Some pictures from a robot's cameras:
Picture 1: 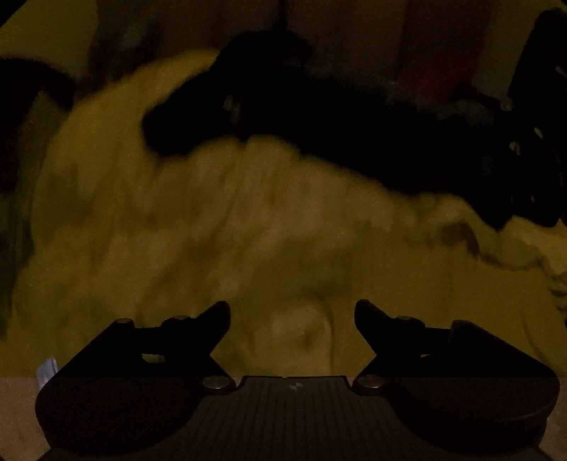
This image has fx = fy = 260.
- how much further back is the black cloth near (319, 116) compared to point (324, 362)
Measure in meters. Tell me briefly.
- Around 0.132 m deeper.
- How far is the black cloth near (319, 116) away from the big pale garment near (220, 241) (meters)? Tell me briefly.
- 0.252 m
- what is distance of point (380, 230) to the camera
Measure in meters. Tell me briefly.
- Maybe 0.374 m.
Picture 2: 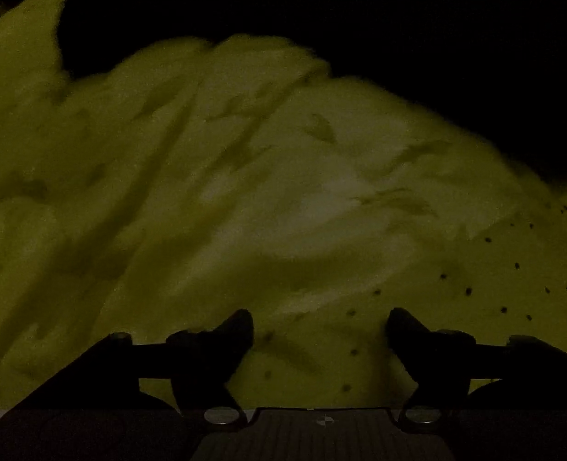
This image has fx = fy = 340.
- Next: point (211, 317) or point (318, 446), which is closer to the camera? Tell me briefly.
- Going with point (318, 446).
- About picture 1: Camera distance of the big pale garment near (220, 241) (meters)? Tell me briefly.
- The big pale garment near (220, 241) sits about 0.362 m away.
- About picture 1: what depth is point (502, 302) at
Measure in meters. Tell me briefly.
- Somewhere near 0.292 m.
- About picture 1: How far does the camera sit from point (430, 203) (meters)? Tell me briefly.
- Estimated at 0.425 m.
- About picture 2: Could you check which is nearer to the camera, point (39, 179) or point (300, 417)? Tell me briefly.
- I'd say point (300, 417).
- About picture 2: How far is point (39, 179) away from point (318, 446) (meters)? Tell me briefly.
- Best guess: 0.277 m.
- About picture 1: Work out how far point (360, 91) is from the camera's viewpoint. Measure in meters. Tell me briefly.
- Estimated at 0.371 m.
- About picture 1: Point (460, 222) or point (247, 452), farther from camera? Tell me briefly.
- That's point (460, 222).
